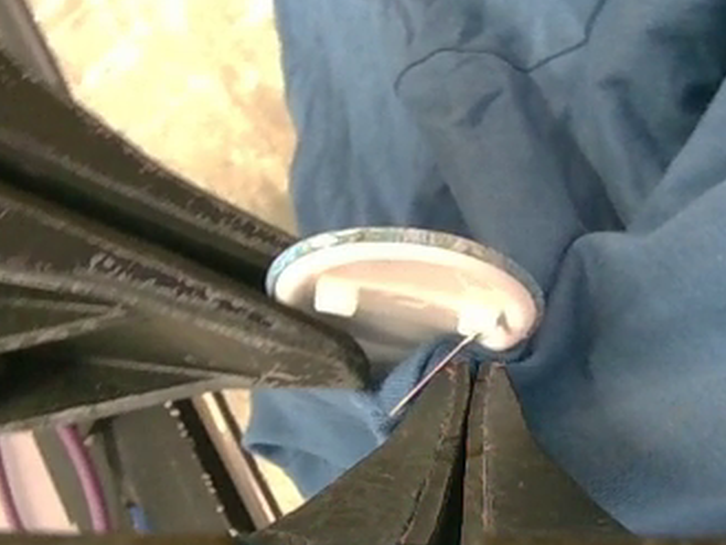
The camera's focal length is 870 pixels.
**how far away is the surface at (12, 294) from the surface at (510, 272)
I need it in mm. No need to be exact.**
84 mm

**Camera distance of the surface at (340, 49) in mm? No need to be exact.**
271 mm

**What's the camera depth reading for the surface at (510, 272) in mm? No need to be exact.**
131 mm

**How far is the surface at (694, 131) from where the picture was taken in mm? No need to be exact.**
176 mm

